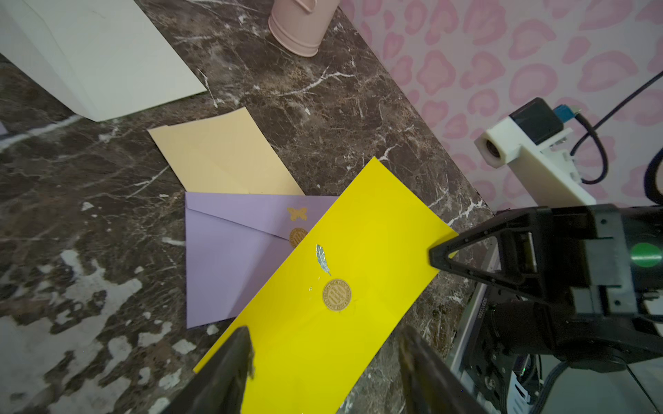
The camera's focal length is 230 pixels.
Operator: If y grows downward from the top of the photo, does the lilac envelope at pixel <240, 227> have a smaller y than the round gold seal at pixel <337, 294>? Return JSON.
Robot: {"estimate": "yes"}
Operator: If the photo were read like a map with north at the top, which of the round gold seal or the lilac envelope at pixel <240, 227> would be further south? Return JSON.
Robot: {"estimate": "the round gold seal"}
